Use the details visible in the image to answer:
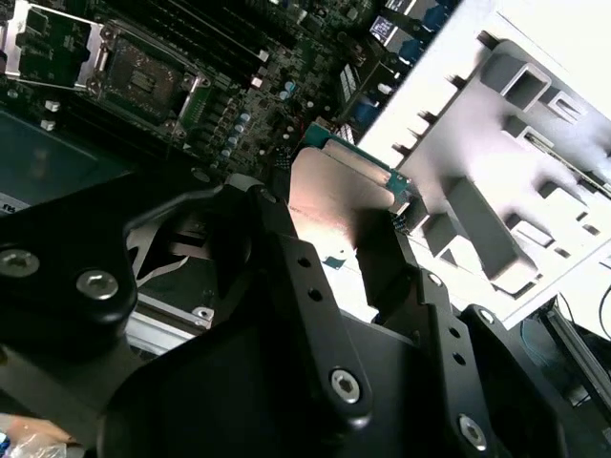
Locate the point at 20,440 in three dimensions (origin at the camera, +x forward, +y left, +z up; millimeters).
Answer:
(905, 683, -515)

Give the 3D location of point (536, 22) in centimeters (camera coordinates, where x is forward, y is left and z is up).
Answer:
(31.5, -19.5, 17.2)

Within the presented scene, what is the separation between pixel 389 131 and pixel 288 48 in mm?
159

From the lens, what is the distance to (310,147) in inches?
5.30

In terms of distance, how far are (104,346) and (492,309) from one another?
53.6 centimetres

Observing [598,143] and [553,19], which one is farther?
[598,143]

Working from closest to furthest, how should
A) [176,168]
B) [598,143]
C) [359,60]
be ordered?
[176,168] < [359,60] < [598,143]

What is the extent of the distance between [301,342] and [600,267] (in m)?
1.668

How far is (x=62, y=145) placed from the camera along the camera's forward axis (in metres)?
0.356

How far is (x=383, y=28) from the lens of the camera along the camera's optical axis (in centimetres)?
30.7

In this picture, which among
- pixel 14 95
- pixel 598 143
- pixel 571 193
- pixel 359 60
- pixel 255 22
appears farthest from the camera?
pixel 571 193

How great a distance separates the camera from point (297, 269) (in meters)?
0.083

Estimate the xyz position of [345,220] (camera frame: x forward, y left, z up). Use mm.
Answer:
(151, -16, 2)

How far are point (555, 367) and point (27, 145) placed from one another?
2282mm

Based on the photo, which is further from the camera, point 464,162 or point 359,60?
point 464,162

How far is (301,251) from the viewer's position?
9.0cm

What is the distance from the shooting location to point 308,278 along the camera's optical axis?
0.082 meters

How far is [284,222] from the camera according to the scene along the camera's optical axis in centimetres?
10.2

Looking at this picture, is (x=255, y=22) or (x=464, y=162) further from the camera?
(x=464, y=162)

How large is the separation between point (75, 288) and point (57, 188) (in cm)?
30.7

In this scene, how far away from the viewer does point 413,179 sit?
39.7 centimetres

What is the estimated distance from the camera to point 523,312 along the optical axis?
1.669ft

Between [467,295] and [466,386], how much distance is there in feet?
1.505
